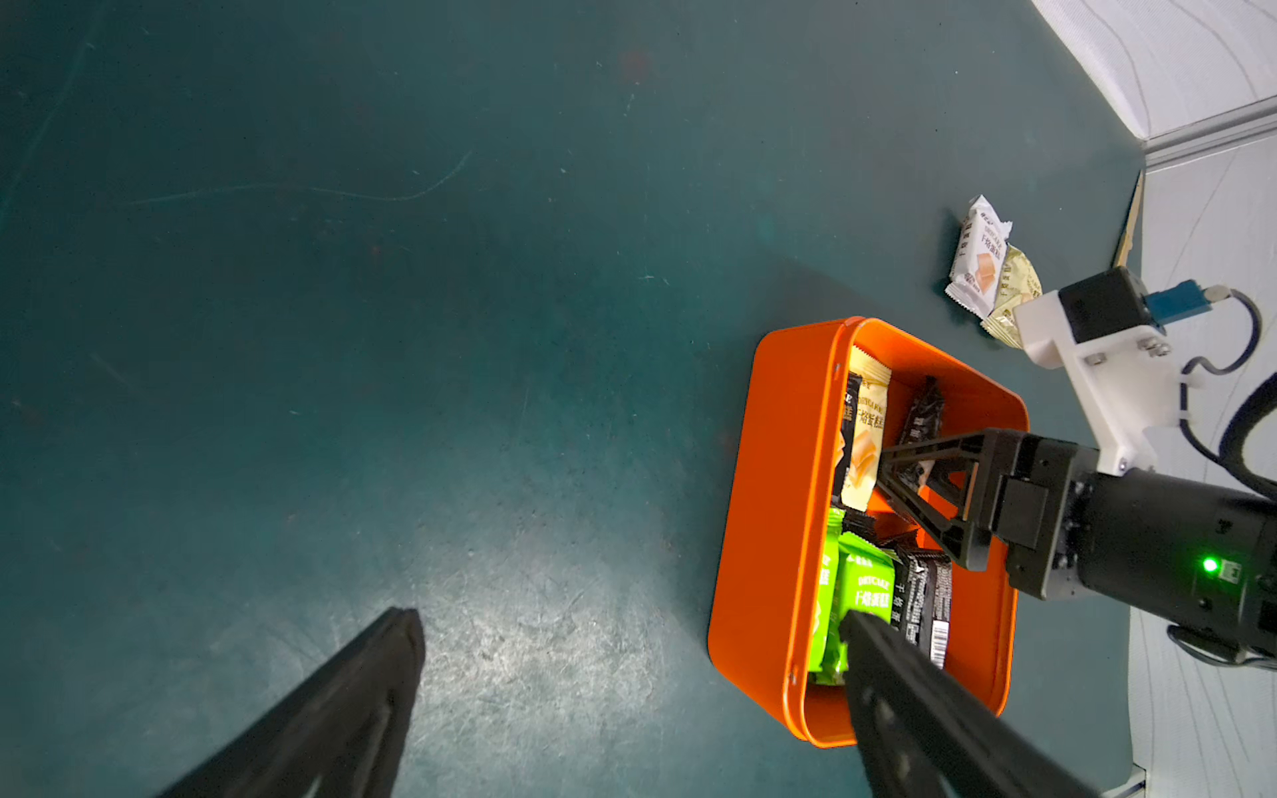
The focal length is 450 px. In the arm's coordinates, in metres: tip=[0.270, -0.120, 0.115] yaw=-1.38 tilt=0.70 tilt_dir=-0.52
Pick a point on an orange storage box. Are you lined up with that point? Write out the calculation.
Orange storage box: pixel (765, 594)
Going straight down, the gripper lands at: (514, 529)
Offset right in the image ≈ 0.106 m
Offset up in the image ≈ -0.033 m
Image right, in the arm's axes = (cos(yaw), sin(yaw)) = (cos(-1.38), sin(-1.38)) = (0.190, -0.982)
Image up, in the arm's axes = (-sin(yaw), cos(yaw)) = (0.982, 0.190)
Move = offset right * image right + offset up * image up = 0.106 * (0.190, -0.982) + (-0.033) * (0.982, 0.190) = (-0.012, -0.110) m
Target = tip + move = (0.270, -0.120) + (-0.012, -0.110) = (0.258, -0.230) m
Length of the move = sqrt((-0.012)^2 + (-0.110)^2) = 0.111 m
Lined up (within 0.02 m)? 0.111 >= 0.02, so no
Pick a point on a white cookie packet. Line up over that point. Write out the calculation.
White cookie packet: pixel (982, 245)
Going straight down, the gripper lands at: (514, 529)
Offset right in the image ≈ 0.350 m
Offset up in the image ≈ 0.164 m
Image right, in the arm's axes = (cos(yaw), sin(yaw)) = (cos(-1.38), sin(-1.38)) = (0.190, -0.982)
Image up, in the arm's axes = (-sin(yaw), cos(yaw)) = (0.982, 0.190)
Move = offset right * image right + offset up * image up = 0.350 * (0.190, -0.982) + 0.164 * (0.982, 0.190) = (0.228, -0.313) m
Target = tip + move = (0.270, -0.120) + (0.228, -0.313) = (0.498, -0.433) m
Length of the move = sqrt(0.228^2 + (-0.313)^2) = 0.387 m
Lined up before moving (within 0.02 m)? 0.387 >= 0.02, so no
